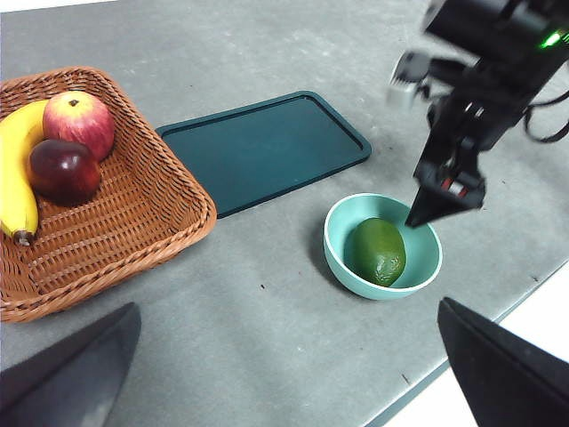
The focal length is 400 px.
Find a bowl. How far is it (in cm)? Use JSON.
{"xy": [423, 251], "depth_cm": 42.5}
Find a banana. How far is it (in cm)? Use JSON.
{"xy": [22, 126], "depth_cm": 42.4}
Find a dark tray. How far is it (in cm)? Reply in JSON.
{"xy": [253, 153], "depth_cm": 52.8}
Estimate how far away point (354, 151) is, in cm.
56.5
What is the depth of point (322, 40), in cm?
75.9
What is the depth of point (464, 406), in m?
0.366
